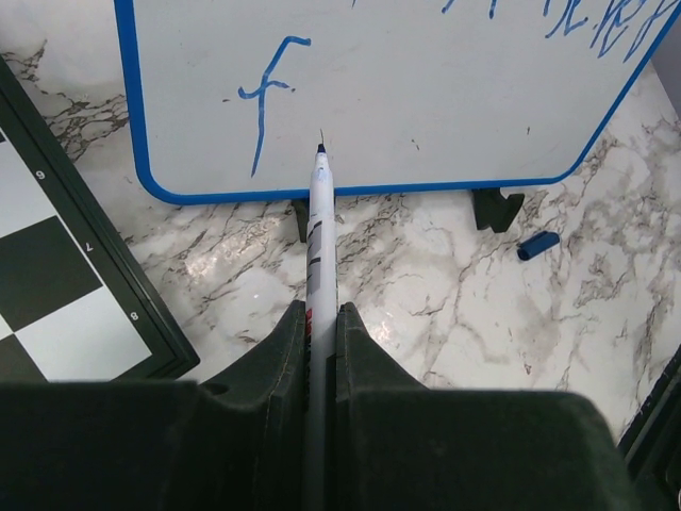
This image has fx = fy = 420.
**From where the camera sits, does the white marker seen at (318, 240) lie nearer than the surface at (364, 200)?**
yes

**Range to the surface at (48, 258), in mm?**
170 mm

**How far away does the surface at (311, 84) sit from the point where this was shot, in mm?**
190 mm

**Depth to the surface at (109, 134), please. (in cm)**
20.9 cm

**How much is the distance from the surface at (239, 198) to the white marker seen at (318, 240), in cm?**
9.7 cm

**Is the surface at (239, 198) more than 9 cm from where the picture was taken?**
yes

